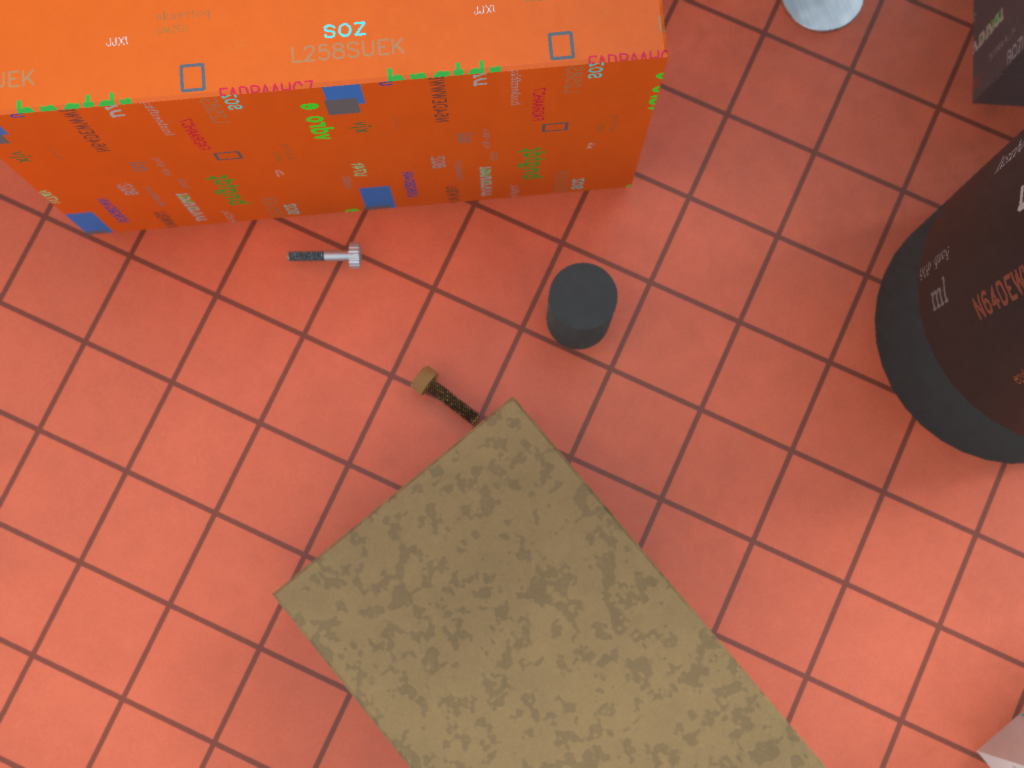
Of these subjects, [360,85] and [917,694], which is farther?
[917,694]

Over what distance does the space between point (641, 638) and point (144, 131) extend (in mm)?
166

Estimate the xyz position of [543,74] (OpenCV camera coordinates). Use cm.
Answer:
(0.7, -6.7, 28.8)

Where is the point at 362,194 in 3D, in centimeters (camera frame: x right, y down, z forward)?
(-4.1, -5.1, 35.9)

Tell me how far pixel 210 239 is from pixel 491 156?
8.8cm

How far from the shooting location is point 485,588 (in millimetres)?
321

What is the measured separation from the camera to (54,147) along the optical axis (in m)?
0.304

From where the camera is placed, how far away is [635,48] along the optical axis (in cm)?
28.5

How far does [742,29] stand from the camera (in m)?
0.382

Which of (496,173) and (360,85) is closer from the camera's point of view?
(360,85)

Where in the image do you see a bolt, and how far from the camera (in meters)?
(331,255), 0.366 meters

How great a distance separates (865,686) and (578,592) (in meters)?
0.089

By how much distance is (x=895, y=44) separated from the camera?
0.382 meters

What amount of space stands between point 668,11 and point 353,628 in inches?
7.77

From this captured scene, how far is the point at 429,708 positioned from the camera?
31.6cm

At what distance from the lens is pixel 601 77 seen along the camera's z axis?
0.961 ft

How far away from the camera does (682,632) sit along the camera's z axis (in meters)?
0.319

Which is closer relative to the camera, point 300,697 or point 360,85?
point 360,85
